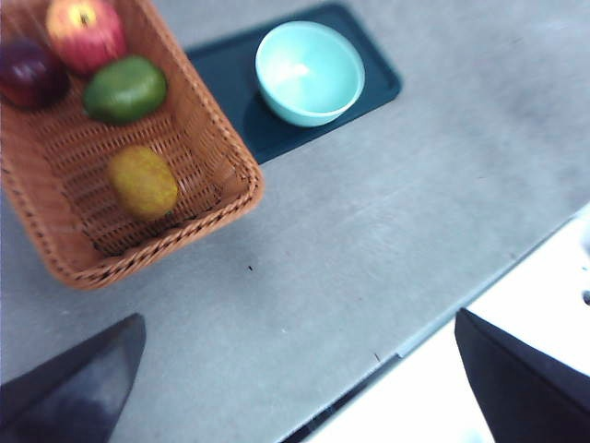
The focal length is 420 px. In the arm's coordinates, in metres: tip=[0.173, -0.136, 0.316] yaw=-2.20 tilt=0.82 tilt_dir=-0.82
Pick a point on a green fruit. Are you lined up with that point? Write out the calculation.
Green fruit: pixel (125, 89)
Spot straight below the gripper: (240, 389)
Gap right in the image ≈ -0.128 m
Gap up in the image ≈ 0.263 m
Image right, in the arm's axes = (cos(yaw), sin(yaw)) = (cos(-2.20), sin(-2.20)) = (-0.589, -0.808)
Image up, in the arm's axes = (-sin(yaw), cos(yaw)) = (0.808, -0.589)
Move = gap right × image right + gap up × image up = -0.128 × (-0.589, -0.808) + 0.263 × (0.808, -0.589) = (0.288, -0.051) m
New position = tip + move = (0.173, -0.136) + (0.288, -0.051) = (0.461, -0.187) m
Length of the move = √(0.288² + (-0.051)²) = 0.292 m
Lined up (within 0.02 m)? 0.292 ≥ 0.02, so no
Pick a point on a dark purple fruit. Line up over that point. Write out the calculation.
Dark purple fruit: pixel (29, 72)
Spot straight below the gripper: (240, 389)
Gap right in the image ≈ -0.211 m
Gap up in the image ≈ 0.264 m
Image right, in the arm's axes = (cos(yaw), sin(yaw)) = (cos(-2.20), sin(-2.20)) = (-0.589, -0.808)
Image up, in the arm's axes = (-sin(yaw), cos(yaw)) = (0.808, -0.589)
Move = gap right × image right + gap up × image up = -0.211 × (-0.589, -0.808) + 0.264 × (0.808, -0.589) = (0.338, 0.015) m
New position = tip + move = (0.173, -0.136) + (0.338, 0.015) = (0.511, -0.121) m
Length of the move = √(0.338² + 0.015²) = 0.338 m
Lined up to begin with (within 0.02 m)? 0.338 ≥ 0.02, so no
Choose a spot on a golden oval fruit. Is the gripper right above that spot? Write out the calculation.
Golden oval fruit: pixel (143, 182)
Spot straight below the gripper: (240, 389)
Gap right in the image ≈ -0.101 m
Gap up in the image ≈ 0.169 m
Image right, in the arm's axes = (cos(yaw), sin(yaw)) = (cos(-2.20), sin(-2.20)) = (-0.589, -0.808)
Image up, in the arm's axes = (-sin(yaw), cos(yaw)) = (0.808, -0.589)
Move = gap right × image right + gap up × image up = -0.101 × (-0.589, -0.808) + 0.169 × (0.808, -0.589) = (0.196, -0.018) m
New position = tip + move = (0.173, -0.136) + (0.196, -0.018) = (0.369, -0.154) m
Length of the move = √(0.196² + (-0.018)²) = 0.197 m
Lined up (within 0.02 m)? 0.197 ≥ 0.02, so no
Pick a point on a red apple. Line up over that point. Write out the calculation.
Red apple: pixel (85, 32)
Spot straight below the gripper: (240, 389)
Gap right in the image ≈ -0.167 m
Gap up in the image ≈ 0.304 m
Image right, in the arm's axes = (cos(yaw), sin(yaw)) = (cos(-2.20), sin(-2.20)) = (-0.589, -0.808)
Image up, in the arm's axes = (-sin(yaw), cos(yaw)) = (0.808, -0.589)
Move = gap right × image right + gap up × image up = -0.167 × (-0.589, -0.808) + 0.304 × (0.808, -0.589) = (0.344, -0.044) m
New position = tip + move = (0.173, -0.136) + (0.344, -0.044) = (0.517, -0.180) m
Length of the move = √(0.344² + (-0.044)²) = 0.347 m
Lined up to begin with (within 0.02 m)? 0.347 ≥ 0.02, so no
